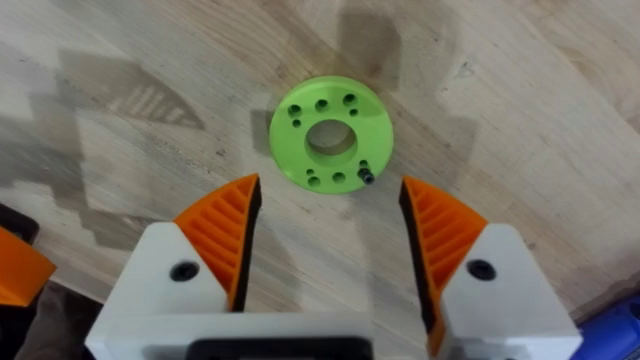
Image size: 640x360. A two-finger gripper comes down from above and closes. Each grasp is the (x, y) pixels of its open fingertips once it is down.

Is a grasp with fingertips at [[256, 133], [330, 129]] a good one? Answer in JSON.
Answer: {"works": true}

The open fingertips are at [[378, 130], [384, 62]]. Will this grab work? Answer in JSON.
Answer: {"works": false, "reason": "finger_hits_object"}

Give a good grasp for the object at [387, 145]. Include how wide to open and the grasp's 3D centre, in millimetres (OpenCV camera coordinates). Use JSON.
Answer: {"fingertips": [[322, 64], [325, 131]], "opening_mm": 49, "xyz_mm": [0, -53, 256]}

